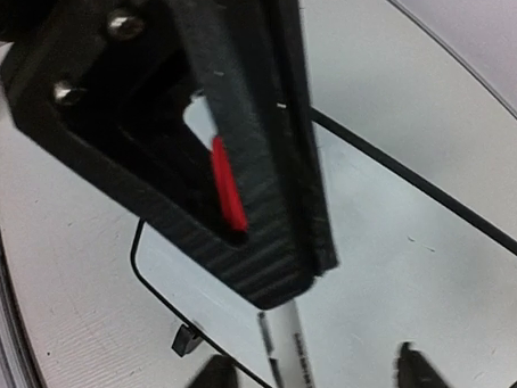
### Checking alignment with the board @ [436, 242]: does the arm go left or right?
To line up with the board @ [436, 242], the gripper must shift right.

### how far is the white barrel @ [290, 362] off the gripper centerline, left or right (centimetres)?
The sideways correction needed to align the end effector with the white barrel @ [290, 362] is 0.8 cm left.

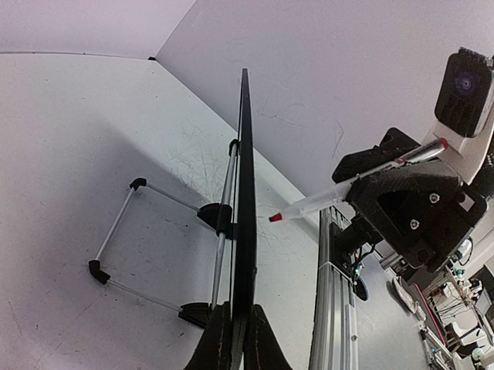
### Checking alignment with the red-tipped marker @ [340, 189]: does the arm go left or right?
To line up with the red-tipped marker @ [340, 189], the gripper must shift right.

